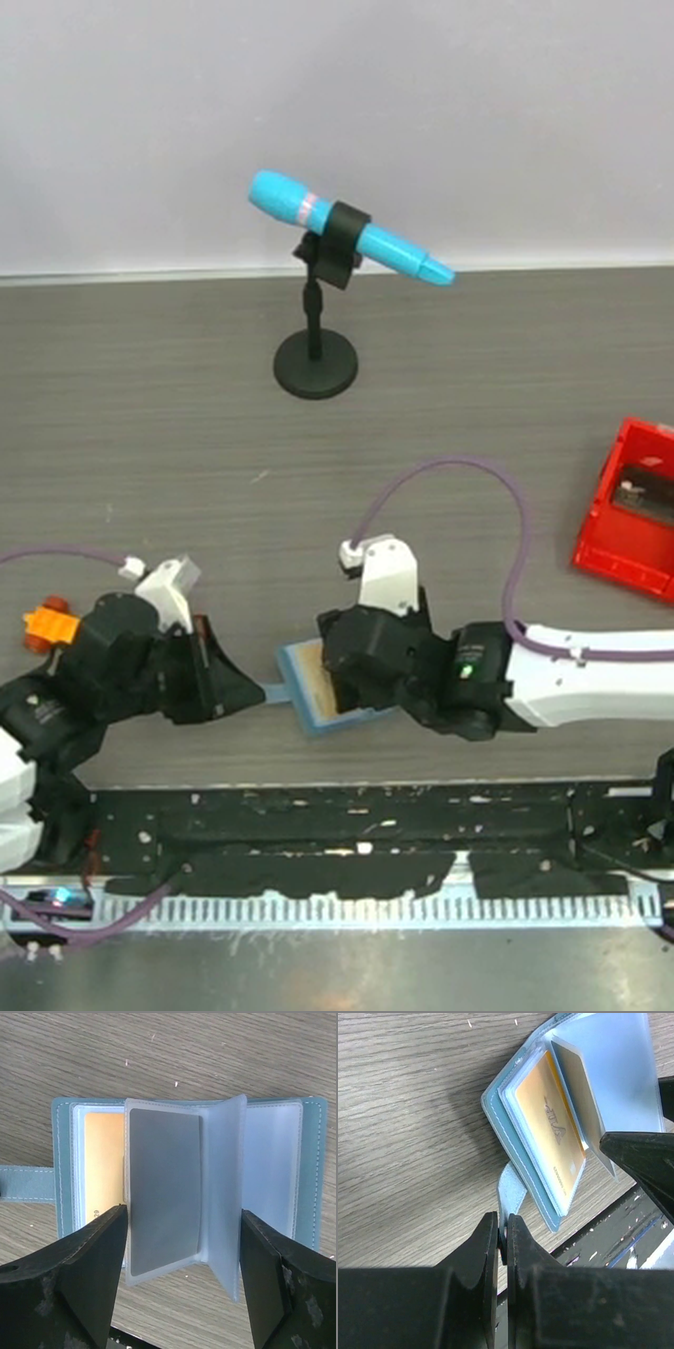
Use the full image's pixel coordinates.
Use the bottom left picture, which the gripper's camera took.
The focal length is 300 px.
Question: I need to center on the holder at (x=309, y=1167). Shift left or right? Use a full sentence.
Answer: The lateral correction needed for the holder at (x=309, y=1167) is to the right.

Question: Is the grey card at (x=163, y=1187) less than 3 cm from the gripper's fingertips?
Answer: Yes

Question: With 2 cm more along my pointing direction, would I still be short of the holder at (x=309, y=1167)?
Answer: Yes

